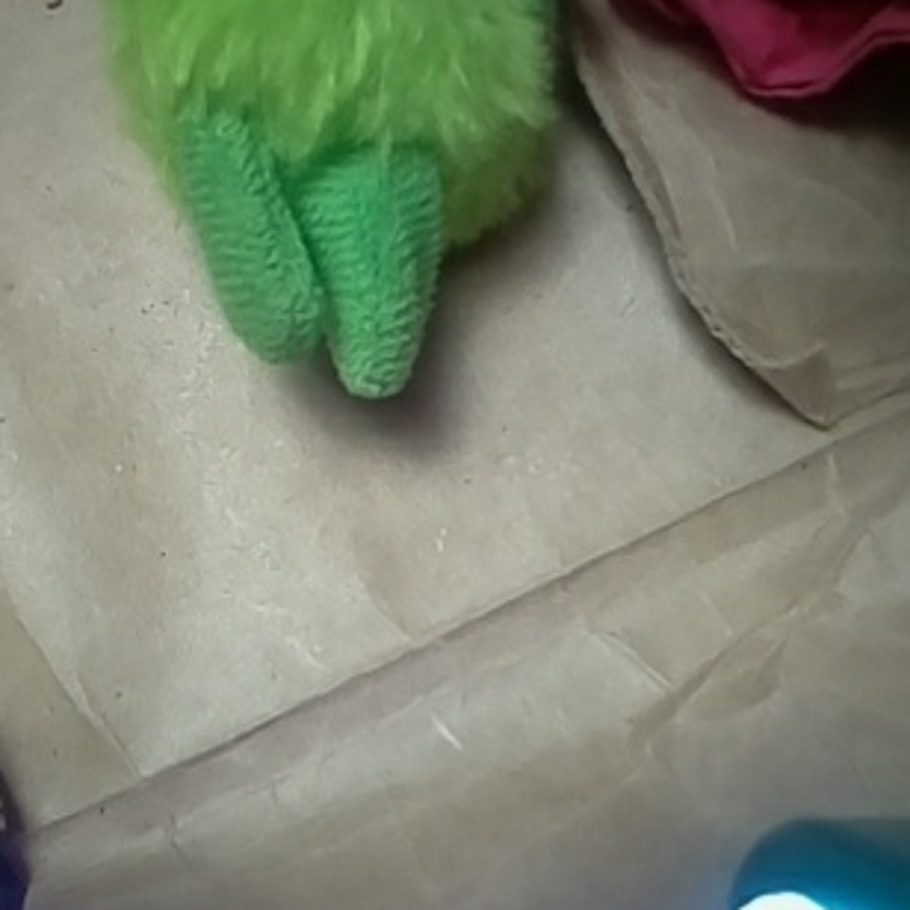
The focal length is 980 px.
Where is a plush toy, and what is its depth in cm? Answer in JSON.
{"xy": [326, 81], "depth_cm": 8.4}
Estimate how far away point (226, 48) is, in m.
0.083
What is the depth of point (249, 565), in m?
0.107
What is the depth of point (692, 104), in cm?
10.3
